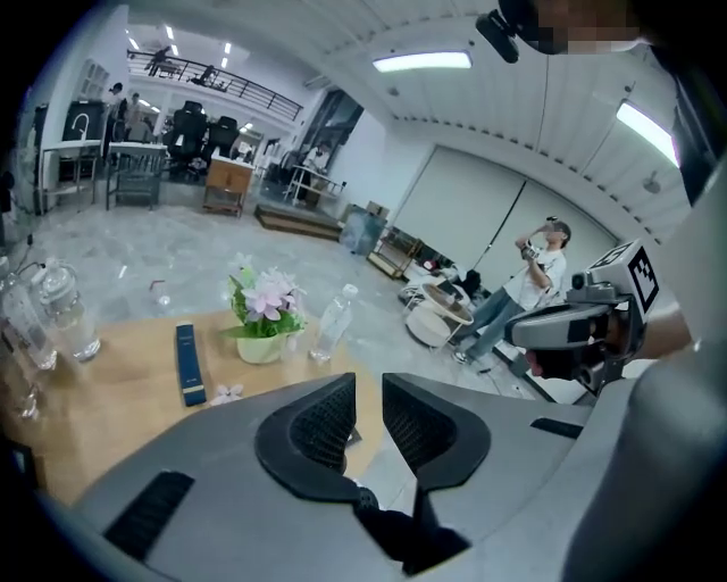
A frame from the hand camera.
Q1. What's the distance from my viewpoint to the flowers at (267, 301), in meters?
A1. 0.295 m, roughly.

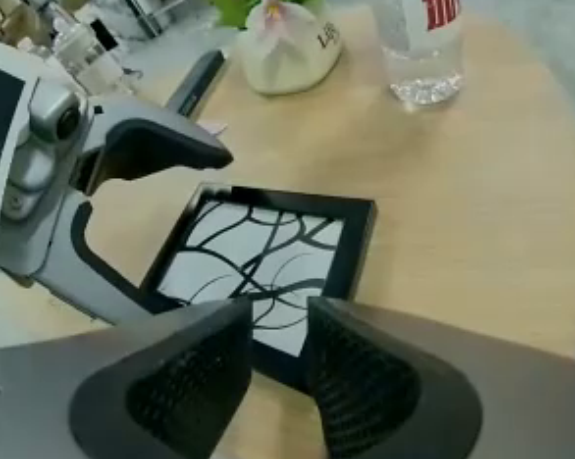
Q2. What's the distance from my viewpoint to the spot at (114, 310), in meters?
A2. 0.142 m, roughly.

